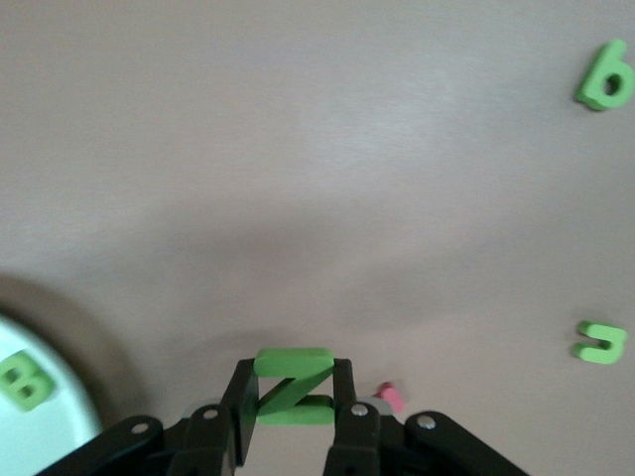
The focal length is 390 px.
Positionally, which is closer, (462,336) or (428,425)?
(428,425)

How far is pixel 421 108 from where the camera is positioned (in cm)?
20.8

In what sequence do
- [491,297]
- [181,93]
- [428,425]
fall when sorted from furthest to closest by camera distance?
[491,297] > [181,93] > [428,425]

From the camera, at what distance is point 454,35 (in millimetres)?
203

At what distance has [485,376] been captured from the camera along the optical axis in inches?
9.15

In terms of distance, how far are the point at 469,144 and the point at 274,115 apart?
0.108 meters

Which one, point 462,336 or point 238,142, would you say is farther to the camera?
point 462,336

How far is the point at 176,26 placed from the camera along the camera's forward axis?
0.198 metres

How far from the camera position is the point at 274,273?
0.717 feet

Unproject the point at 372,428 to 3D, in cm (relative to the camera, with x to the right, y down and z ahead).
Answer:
(1.5, 5.3, 10.8)

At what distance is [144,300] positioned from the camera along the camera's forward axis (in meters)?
0.218

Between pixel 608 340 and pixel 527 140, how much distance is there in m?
0.127

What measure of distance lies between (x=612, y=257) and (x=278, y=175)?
0.660 ft

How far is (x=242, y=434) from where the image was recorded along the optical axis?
12.6cm

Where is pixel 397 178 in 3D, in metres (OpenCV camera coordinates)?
(0.043, -0.034, 0.213)

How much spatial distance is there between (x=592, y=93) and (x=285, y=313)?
8.11 inches

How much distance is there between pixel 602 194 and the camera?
218 mm

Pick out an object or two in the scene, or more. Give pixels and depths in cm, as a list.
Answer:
- green plate [55, 436]: 22.2 cm
